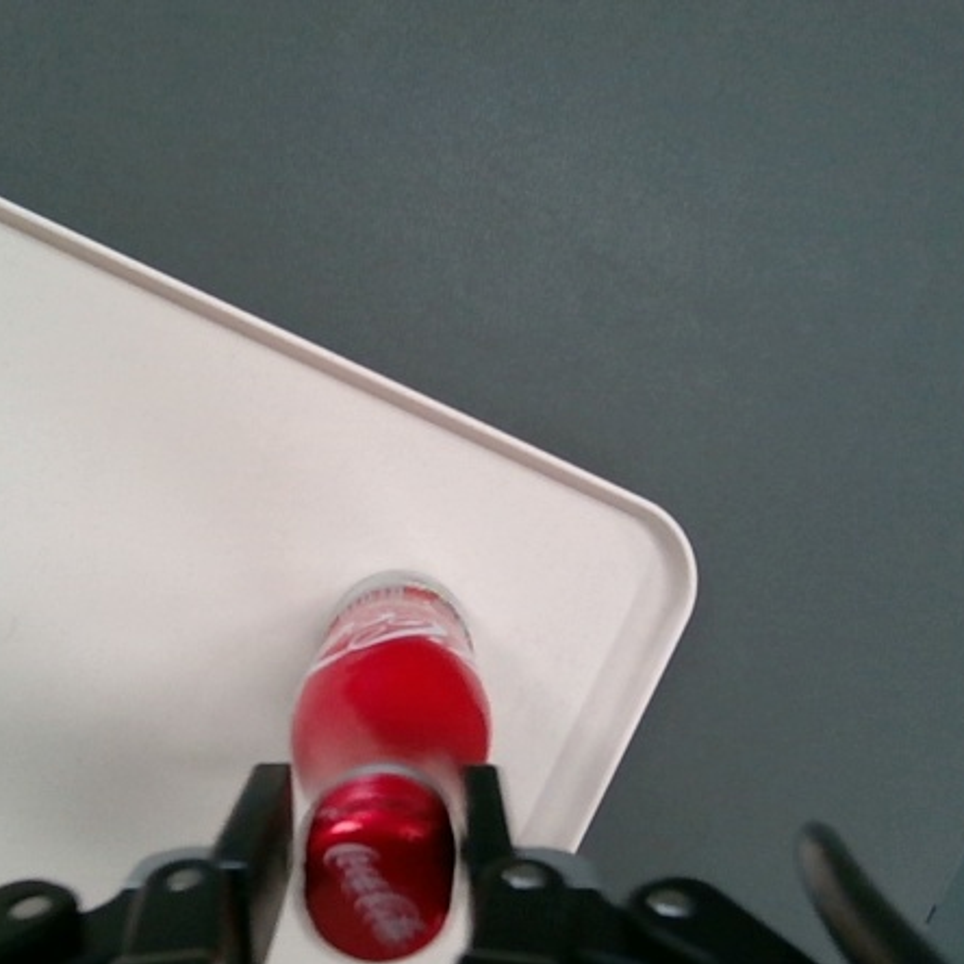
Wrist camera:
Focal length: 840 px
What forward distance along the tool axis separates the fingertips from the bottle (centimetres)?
about 1.6 cm
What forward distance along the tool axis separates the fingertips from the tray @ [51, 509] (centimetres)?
about 14.9 cm
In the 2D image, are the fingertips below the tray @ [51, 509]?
yes
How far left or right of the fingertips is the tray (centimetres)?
left 12.2 cm
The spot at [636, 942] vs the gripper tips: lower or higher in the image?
lower
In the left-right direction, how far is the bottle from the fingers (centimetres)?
right 0.4 cm
